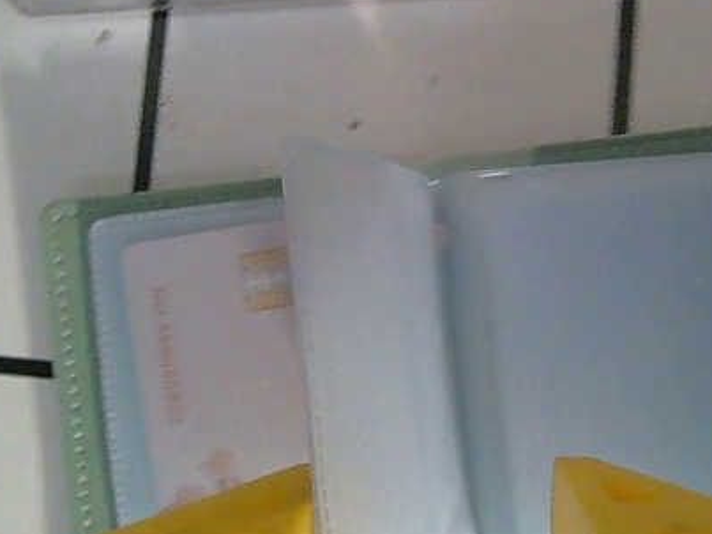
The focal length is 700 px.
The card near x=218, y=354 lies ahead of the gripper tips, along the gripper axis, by 1.7 inches.
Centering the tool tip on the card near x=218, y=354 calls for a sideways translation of 1.7 inches left.
